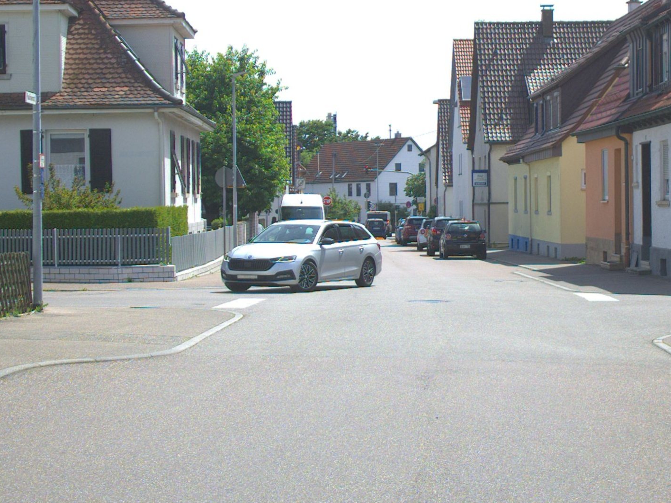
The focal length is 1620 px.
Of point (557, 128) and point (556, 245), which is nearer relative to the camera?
point (556, 245)

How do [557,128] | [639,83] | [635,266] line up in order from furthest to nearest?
[557,128], [639,83], [635,266]

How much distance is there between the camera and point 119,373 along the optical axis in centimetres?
1541

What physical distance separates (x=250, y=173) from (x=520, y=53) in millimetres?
30149

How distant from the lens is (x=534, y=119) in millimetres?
77229

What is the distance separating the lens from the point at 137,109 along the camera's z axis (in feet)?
138

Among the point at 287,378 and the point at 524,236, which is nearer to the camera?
the point at 287,378

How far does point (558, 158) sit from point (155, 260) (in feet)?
76.1

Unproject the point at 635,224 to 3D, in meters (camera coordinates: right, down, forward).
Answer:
(7.94, -0.71, 42.86)

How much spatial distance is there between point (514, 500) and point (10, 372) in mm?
7431

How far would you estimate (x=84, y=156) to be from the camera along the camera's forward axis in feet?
152

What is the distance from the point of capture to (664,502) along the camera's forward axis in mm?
8888

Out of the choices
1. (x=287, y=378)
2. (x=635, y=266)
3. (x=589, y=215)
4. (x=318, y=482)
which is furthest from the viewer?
(x=589, y=215)

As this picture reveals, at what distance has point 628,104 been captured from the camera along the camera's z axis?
147 ft

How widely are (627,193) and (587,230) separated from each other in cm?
1061

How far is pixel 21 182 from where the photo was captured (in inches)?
1678

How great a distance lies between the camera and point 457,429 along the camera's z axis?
1157 centimetres

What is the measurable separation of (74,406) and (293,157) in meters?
50.7

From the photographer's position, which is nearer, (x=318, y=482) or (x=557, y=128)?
(x=318, y=482)

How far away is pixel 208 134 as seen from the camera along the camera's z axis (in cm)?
5143

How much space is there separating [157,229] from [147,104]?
18.6 feet

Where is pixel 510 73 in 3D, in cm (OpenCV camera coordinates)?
(851, -864, 7896)

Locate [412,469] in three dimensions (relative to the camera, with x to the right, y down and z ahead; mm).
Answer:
(468, 1311, 9843)
